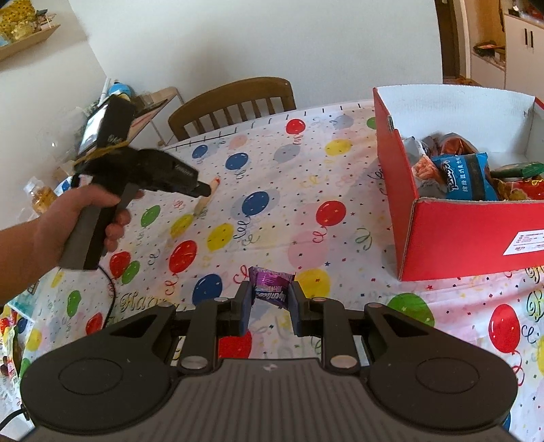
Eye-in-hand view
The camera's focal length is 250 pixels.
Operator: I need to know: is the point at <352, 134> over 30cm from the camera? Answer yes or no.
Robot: yes
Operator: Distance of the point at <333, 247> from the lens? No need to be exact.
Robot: The depth is 26cm.
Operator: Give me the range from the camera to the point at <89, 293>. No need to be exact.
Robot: The depth is 33cm.
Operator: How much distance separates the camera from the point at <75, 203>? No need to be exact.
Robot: I'd say 19cm.
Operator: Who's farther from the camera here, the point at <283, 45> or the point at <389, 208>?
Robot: The point at <283, 45> is the farther one.
